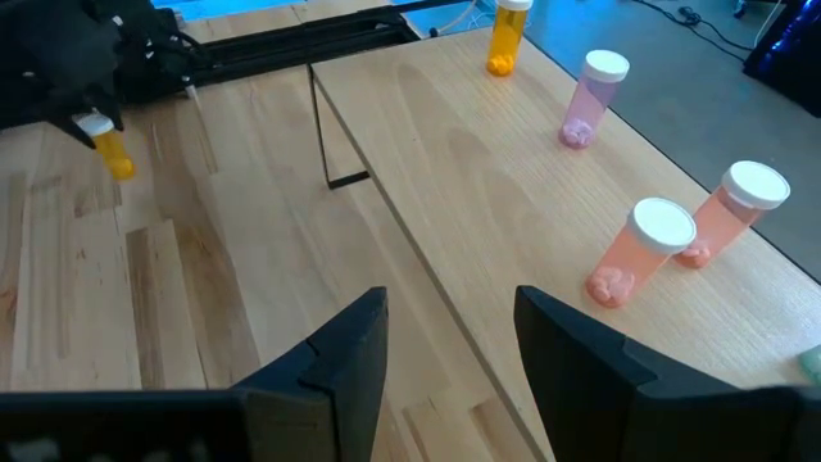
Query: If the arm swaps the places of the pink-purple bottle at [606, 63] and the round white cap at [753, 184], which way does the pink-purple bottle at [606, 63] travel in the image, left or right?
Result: Right.
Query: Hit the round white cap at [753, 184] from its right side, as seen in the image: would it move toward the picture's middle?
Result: Yes.
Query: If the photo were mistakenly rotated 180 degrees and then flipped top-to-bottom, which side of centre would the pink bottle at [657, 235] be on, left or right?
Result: Left.
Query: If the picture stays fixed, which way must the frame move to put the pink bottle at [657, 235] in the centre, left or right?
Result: Right.
